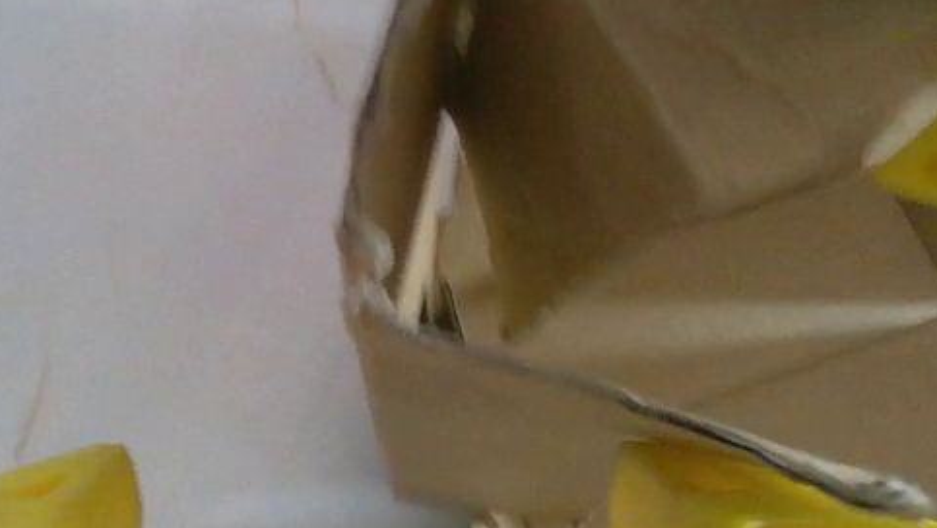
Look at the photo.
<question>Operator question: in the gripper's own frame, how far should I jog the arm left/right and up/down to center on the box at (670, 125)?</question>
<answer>3.2 centimetres right, 4.4 centimetres up.</answer>
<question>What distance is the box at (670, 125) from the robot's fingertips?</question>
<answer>Roughly 5.5 centimetres.</answer>
